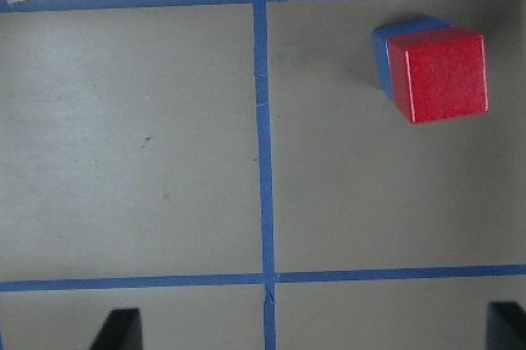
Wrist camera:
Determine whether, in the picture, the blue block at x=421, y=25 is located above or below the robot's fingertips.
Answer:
above
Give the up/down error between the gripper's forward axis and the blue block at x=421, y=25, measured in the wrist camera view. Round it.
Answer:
up: 10 centimetres
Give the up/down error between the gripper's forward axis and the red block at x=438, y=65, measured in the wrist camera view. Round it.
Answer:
up: 7 centimetres
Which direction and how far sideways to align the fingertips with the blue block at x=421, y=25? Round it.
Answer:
right: 10 centimetres
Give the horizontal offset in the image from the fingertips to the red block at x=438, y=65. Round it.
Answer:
right: 9 centimetres
